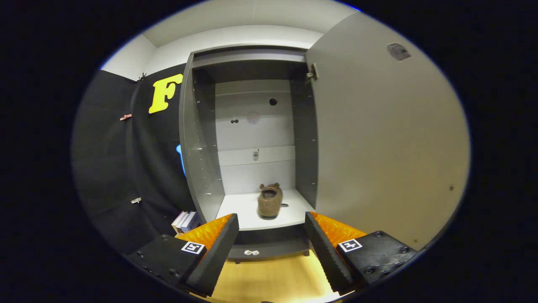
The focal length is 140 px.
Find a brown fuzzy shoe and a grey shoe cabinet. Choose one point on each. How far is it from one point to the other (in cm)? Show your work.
Brown fuzzy shoe: pixel (270, 200), depth ≈ 42.4 cm
Grey shoe cabinet: pixel (201, 139), depth ≈ 40.1 cm
Difference in the image plane ≈ 31.6 cm
Depth difference = 42.4 - 40.1 = 2.3 cm
Distance = √(difference in the image plane² + depth difference²) = √(31.6² + 2.3²) = 31.7 cm
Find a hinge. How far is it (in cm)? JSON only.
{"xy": [312, 73], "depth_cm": 32.3}
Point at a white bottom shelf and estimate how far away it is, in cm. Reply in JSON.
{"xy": [240, 210], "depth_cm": 46.1}
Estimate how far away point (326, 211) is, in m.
0.346
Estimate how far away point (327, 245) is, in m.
0.075
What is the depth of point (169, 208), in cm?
72.7
